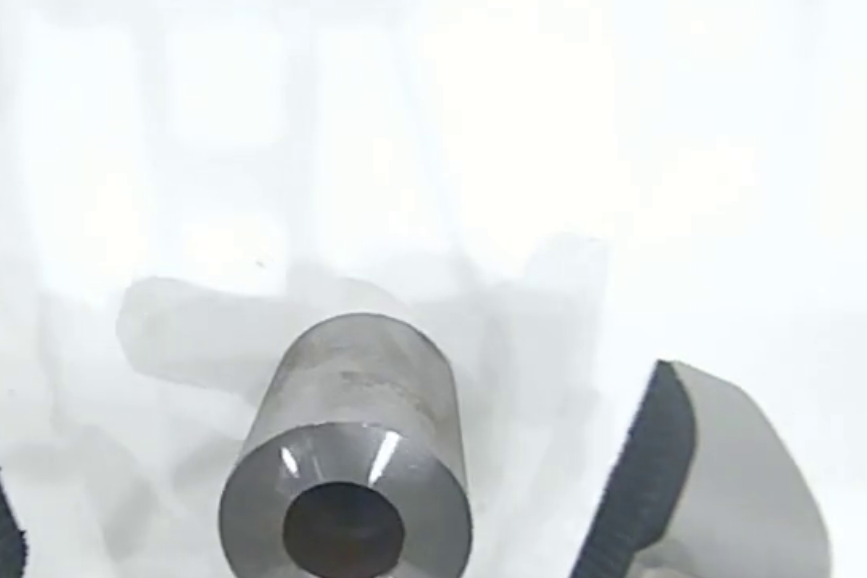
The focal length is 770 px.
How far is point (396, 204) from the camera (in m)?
0.141
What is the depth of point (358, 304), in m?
0.150
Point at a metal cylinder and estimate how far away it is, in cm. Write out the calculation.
Pixel: (348, 493)
Edges: (231, 473), (464, 473)
Size in pixels = 464 - 231 = 233 px
Actual size ~ 3.3 cm
Depth = focal length * actual size / size in pixels = 770 * 3.3 / 233 = 10.9 cm
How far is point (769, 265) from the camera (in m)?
0.137
